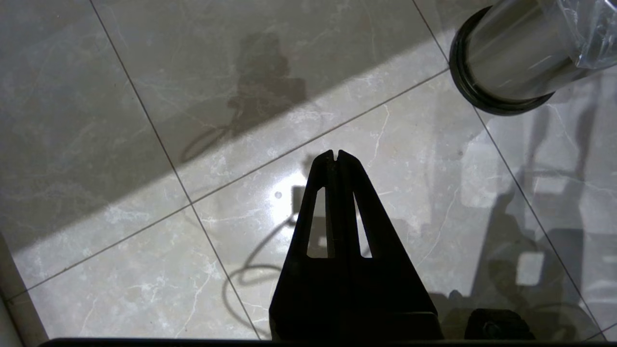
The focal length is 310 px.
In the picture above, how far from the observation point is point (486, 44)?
0.566m

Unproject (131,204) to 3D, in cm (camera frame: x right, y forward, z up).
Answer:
(-36.1, 63.8, -5.2)

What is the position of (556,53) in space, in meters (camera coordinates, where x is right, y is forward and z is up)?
(0.357, 0.450, 0.181)

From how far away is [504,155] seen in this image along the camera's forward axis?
0.639 m

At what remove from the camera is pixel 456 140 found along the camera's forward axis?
643mm

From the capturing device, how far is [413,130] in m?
0.645

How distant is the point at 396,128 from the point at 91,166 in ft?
2.076

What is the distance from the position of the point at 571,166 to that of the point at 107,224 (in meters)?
0.954

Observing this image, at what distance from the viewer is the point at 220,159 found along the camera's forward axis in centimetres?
64.3

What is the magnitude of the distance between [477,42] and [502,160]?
0.238m

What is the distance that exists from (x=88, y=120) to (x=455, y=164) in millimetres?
763

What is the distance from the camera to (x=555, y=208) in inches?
24.85

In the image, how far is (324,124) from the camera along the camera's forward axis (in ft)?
2.124

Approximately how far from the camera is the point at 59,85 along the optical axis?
0.657 m

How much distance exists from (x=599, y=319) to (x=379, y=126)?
0.575m

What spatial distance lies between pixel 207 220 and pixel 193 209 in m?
0.036

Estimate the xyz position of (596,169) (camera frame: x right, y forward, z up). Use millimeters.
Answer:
(586, 635, 18)

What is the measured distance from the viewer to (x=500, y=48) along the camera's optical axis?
0.538 metres
